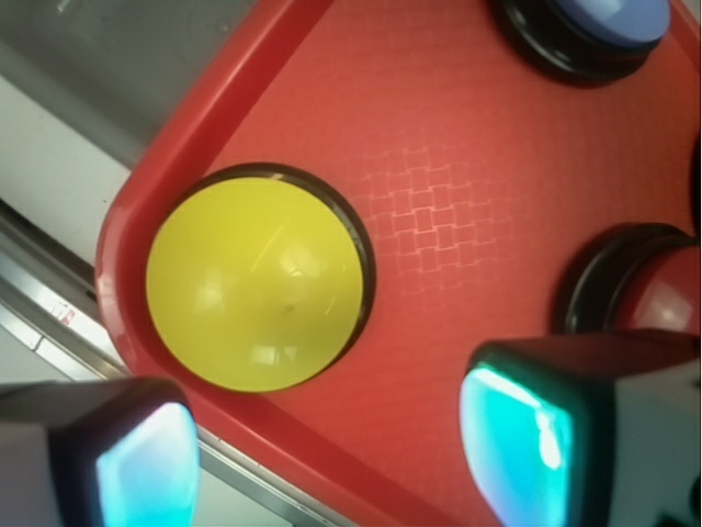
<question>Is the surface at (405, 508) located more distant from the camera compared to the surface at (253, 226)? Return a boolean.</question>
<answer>True</answer>
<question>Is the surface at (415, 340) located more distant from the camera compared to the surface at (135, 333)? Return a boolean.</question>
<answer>True</answer>
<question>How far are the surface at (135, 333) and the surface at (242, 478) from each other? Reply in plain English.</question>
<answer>Measured in 3D, the distance from the surface at (135, 333) to the surface at (242, 478) is 3.0 inches.</answer>
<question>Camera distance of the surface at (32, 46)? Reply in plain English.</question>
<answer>In camera coordinates, the surface at (32, 46) has a depth of 5.5 inches.</answer>
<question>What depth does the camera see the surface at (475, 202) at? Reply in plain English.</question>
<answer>The image puts the surface at (475, 202) at a depth of 6.0 inches.</answer>
